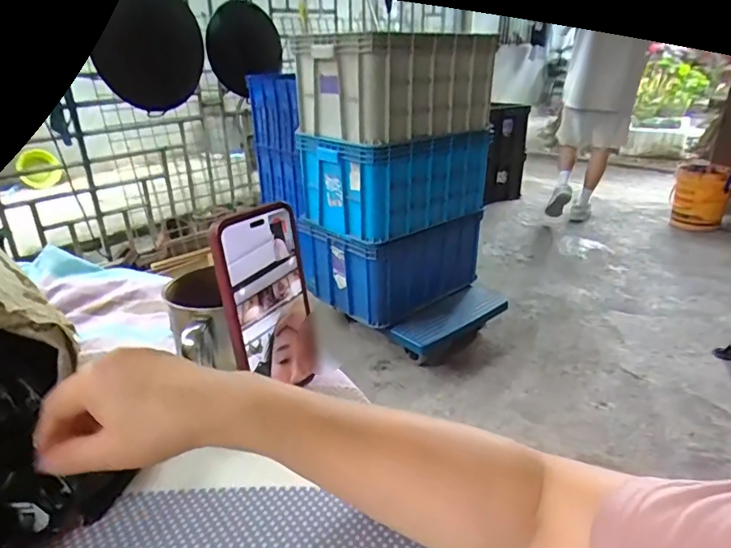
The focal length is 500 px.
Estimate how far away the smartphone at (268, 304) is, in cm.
40.0
